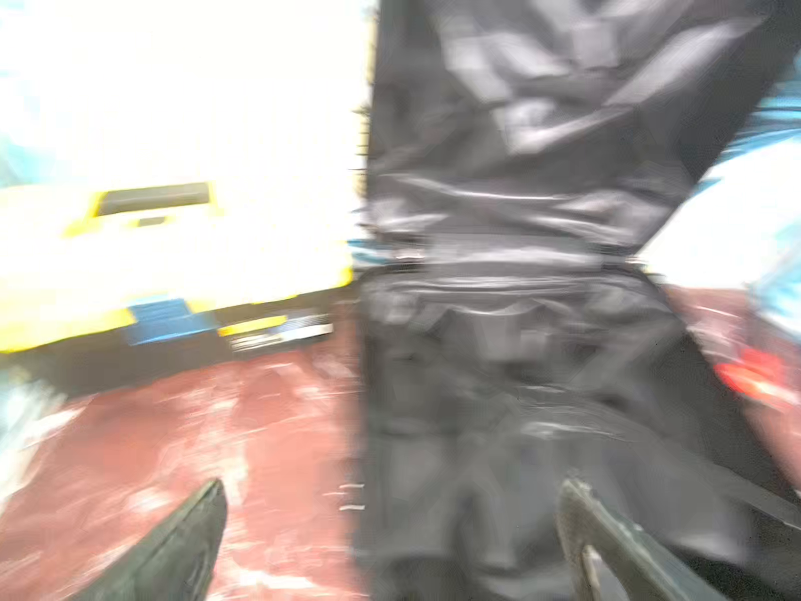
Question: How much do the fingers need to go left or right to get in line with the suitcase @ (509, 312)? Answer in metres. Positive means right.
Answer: +0.171

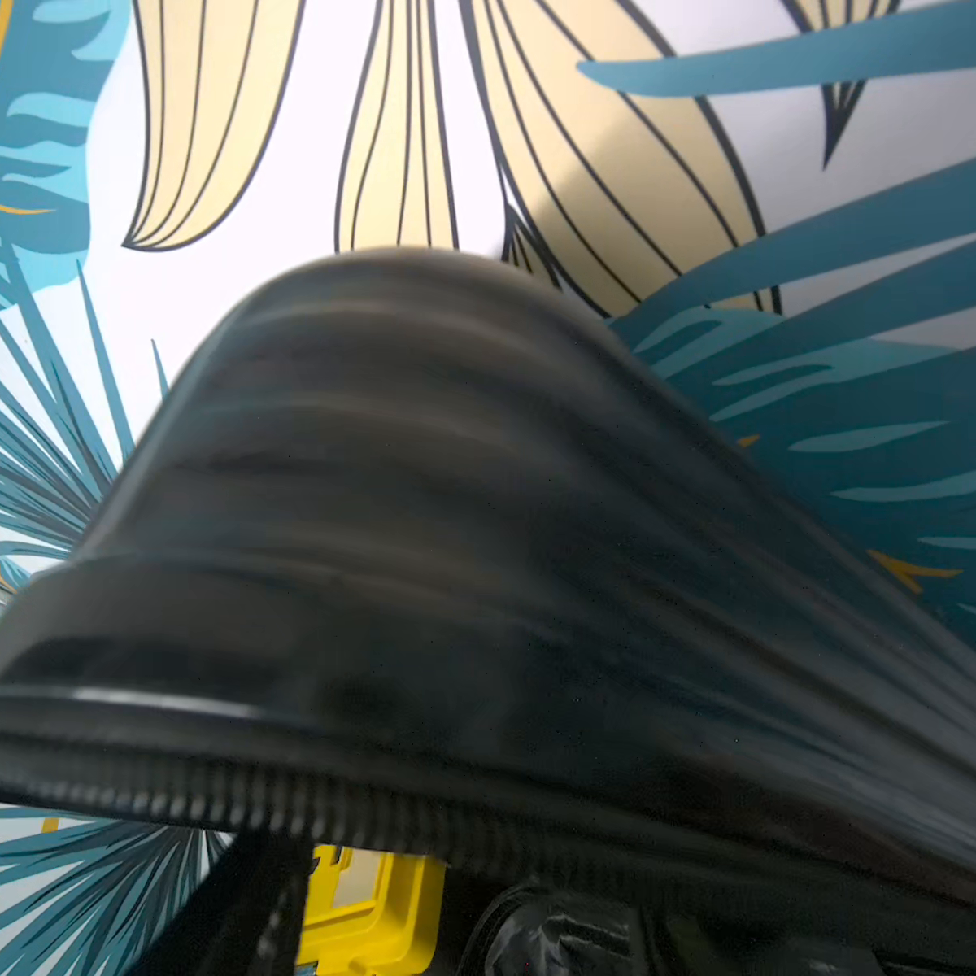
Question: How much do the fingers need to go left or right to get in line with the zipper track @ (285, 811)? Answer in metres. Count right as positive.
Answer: -0.019

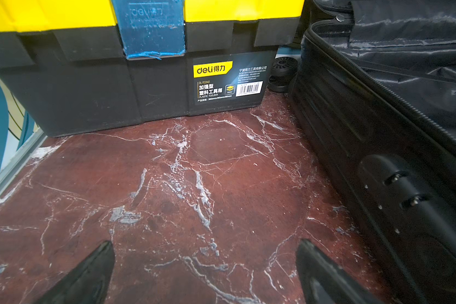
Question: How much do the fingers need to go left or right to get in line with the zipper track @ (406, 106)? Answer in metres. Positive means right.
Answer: +0.144

